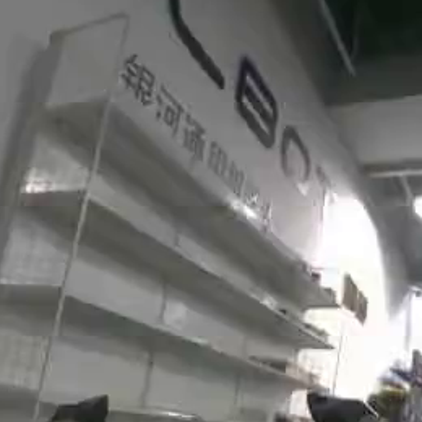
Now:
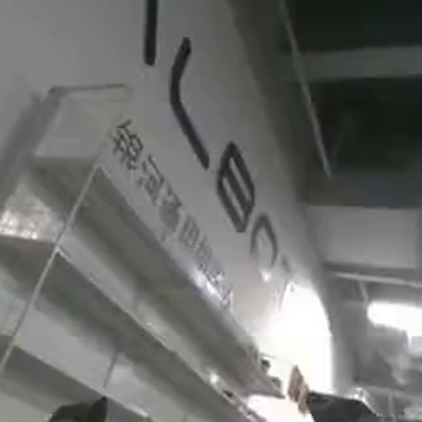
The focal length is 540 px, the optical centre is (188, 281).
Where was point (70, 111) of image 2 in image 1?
[74, 54]
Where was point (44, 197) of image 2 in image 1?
[66, 147]
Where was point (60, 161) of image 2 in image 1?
[74, 107]
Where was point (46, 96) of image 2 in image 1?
[48, 44]
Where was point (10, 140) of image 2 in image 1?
[21, 96]
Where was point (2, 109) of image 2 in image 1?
[7, 66]
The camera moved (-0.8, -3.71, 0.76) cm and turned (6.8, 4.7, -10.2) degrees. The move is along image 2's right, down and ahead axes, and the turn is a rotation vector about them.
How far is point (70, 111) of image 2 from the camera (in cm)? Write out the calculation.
Match in image 1: (74, 54)
Lens distortion: small
With the camera's turn undone = (74, 54) rotated by (-6.8, -4.7, 10.2) degrees = (69, 103)
Parallax in y = 103 − 111 = -8 px, too small to triangulate
Depth by eye ≈ 213.1 cm
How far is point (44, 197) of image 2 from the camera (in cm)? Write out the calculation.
Match in image 1: (66, 147)
Lens distortion: small
With the camera's turn undone = (66, 147) rotated by (-6.8, -4.7, 10.2) degrees = (42, 188)
Parallax in y = 188 − 197 = -9 px, too small to triangulate
Depth by eye ≈ 207.3 cm
